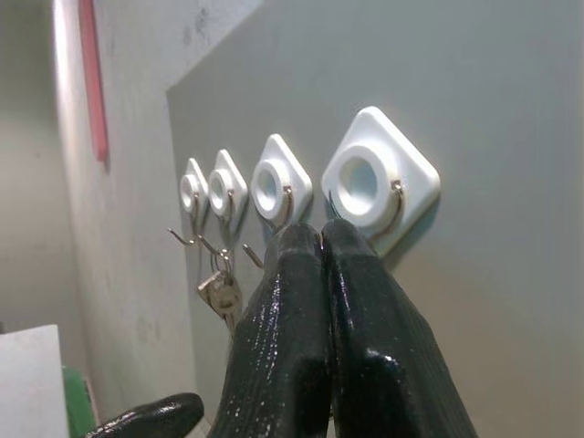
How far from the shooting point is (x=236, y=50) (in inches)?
8.62

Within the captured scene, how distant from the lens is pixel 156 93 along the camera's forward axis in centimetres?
37.4

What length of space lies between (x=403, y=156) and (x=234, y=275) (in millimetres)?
154

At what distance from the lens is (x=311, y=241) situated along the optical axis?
86mm

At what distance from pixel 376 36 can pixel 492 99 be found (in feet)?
0.165

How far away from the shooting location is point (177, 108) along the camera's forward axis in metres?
0.316

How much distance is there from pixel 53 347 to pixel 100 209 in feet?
1.119

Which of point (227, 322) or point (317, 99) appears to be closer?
point (317, 99)

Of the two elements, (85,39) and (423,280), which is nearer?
(423,280)

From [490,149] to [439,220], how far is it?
0.086ft

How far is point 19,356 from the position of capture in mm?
825

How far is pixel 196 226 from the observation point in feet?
0.950

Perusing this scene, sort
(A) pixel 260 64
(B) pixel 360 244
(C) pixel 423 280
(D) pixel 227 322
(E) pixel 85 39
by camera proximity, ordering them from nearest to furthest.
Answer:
(B) pixel 360 244 → (C) pixel 423 280 → (A) pixel 260 64 → (D) pixel 227 322 → (E) pixel 85 39

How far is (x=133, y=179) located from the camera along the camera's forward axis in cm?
50.6

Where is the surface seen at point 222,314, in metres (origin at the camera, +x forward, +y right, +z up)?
(0.241, -0.044, -0.065)

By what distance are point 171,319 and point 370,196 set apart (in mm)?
351

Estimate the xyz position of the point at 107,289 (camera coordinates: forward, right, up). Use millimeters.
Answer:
(903, -445, -185)

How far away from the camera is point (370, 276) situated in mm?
70

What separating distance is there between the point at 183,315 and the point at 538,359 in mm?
329

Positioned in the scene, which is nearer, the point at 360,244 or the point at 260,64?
the point at 360,244

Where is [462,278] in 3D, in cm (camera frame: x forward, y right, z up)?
(11.3, 5.2, -2.0)

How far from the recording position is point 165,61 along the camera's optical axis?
340mm

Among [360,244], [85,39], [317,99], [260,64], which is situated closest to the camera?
[360,244]
